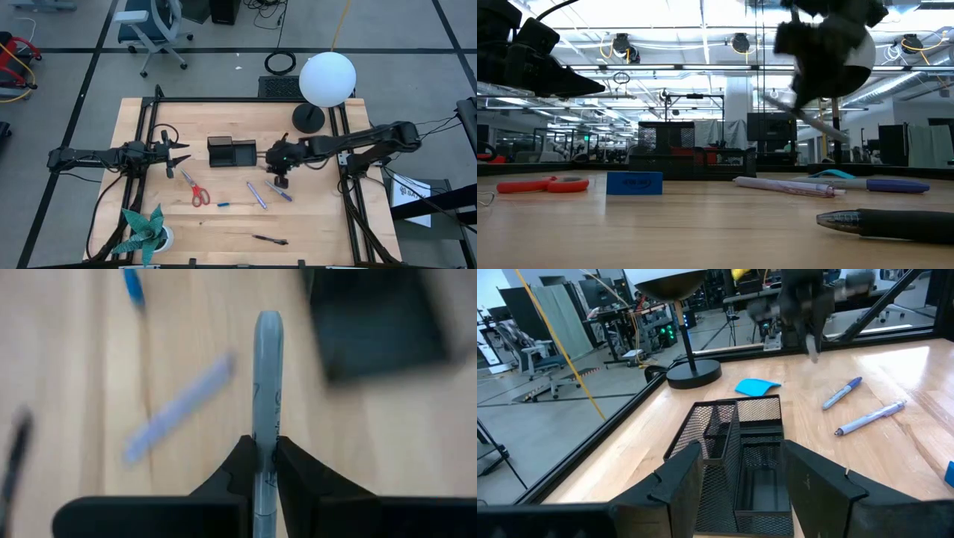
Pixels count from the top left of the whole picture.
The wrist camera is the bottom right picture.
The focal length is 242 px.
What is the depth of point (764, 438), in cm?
37.2
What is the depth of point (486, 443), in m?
2.483
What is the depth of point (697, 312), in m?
5.980
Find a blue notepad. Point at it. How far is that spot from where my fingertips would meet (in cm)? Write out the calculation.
Where the fingertips would meet: at (739, 448), depth ~ 11.0 cm
Blue notepad: at (756, 387), depth ~ 53.8 cm
Ahead = object depth - fingertip depth = 53.8 - 11.0 = 42.8 cm
Right of the fingertips ~ 7.7 cm
Down from the fingertips ~ -6.0 cm
Distance = sqrt(ahead**2 + right**2 + down**2) = sqrt(42.8**2 + 7.7**2 + (-6.0)**2) = 43.9 cm
